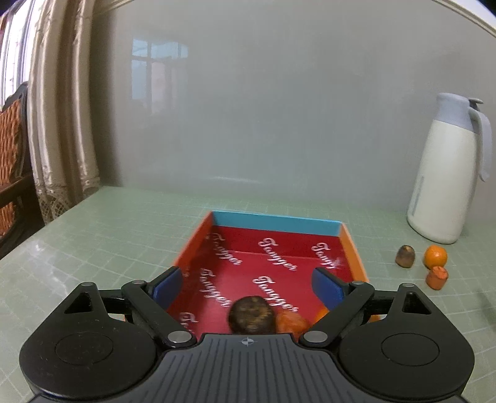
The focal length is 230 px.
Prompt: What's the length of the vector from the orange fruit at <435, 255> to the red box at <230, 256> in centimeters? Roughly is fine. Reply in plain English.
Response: The segment joining the orange fruit at <435, 255> and the red box at <230, 256> has a length of 30 centimetres.

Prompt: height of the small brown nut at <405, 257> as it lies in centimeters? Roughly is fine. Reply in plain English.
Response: As it sits, the small brown nut at <405, 257> is 3 centimetres tall.

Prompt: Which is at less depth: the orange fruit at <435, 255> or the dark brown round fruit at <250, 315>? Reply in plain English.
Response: Weighing the orange fruit at <435, 255> against the dark brown round fruit at <250, 315> for camera distance, the nearer is the dark brown round fruit.

